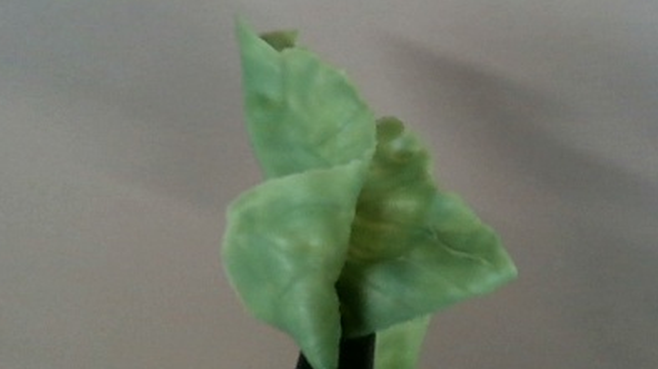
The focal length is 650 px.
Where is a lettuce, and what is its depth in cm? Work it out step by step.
Pixel: (346, 247)
Opposite edges: (238, 293), (401, 122)
Span in pixels = sqrt((401 - 238)^2 + (293 - 122)^2) = 236 px
Actual span: about 5.0 cm
Depth = focal length * actual span / span in pixels = 650 * 5.0 / 236 = 13.8 cm
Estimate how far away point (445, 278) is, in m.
0.138
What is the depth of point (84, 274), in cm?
36.2
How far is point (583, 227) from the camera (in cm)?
32.3
